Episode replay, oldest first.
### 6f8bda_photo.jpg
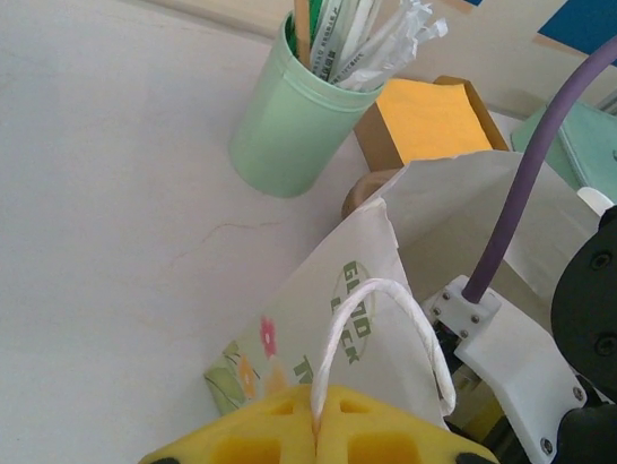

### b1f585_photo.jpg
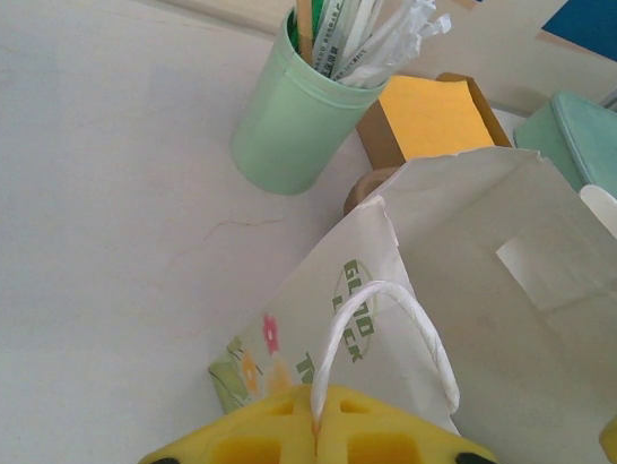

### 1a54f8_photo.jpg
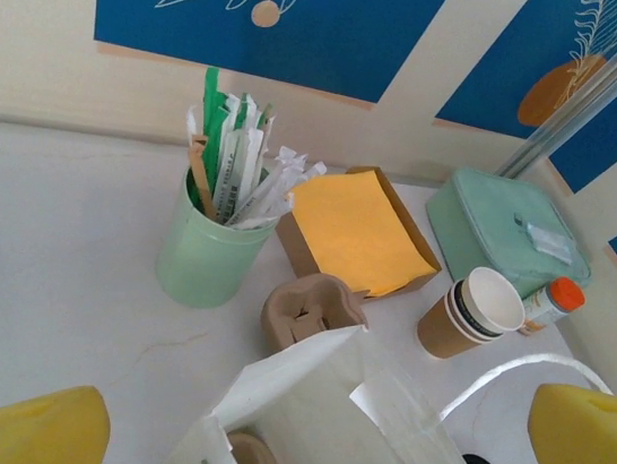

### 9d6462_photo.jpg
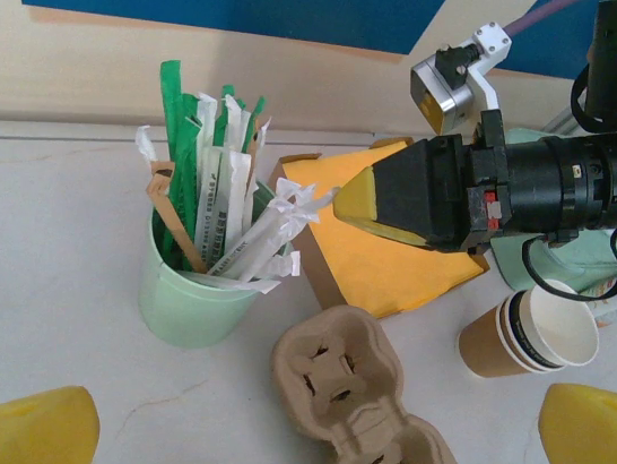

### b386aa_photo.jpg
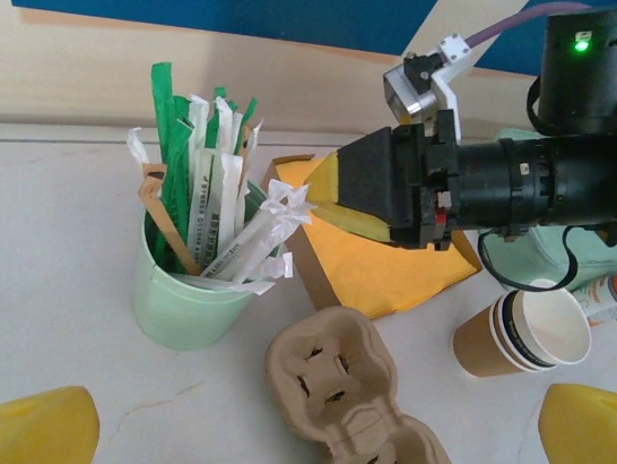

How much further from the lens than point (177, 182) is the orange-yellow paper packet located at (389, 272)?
21.6 cm.
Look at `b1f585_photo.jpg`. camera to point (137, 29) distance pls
51.0 cm.
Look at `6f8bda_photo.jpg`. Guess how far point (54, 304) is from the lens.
33.6 cm.
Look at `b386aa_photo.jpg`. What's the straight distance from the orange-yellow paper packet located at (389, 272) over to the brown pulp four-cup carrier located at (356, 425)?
19.5 cm.
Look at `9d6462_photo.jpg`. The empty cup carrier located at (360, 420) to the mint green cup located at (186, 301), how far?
17.6 cm.
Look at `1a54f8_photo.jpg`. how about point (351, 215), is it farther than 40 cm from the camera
Yep.
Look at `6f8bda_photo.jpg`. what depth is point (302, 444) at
6.7 cm.
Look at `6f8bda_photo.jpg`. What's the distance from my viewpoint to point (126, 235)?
38.7 cm.
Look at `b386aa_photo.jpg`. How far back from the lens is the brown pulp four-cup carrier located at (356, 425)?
36.5 cm.
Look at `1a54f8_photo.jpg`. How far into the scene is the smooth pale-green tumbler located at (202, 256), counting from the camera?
44.3 cm.
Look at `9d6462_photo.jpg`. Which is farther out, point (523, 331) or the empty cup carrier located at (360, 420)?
Point (523, 331).
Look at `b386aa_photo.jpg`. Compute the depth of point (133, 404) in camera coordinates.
38.6 cm.
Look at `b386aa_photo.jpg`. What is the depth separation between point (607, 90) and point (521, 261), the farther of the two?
35.1 cm.
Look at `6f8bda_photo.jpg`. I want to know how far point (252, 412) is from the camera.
7.7 cm.
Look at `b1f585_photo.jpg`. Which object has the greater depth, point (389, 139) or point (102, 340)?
Point (389, 139).
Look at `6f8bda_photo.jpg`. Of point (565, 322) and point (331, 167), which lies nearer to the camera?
Point (565, 322).
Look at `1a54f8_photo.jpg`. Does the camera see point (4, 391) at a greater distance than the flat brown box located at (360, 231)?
Nope.
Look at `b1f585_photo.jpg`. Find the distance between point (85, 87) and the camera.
44.2 cm.
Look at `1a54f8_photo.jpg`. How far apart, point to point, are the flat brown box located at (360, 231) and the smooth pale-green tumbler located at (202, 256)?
28.7 cm.
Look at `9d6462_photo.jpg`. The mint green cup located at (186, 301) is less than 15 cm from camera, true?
Nope.
